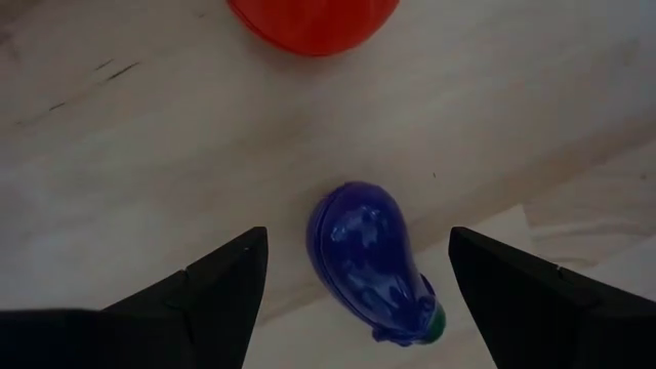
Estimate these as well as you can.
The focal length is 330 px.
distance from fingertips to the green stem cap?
Something like 4.6 centimetres.
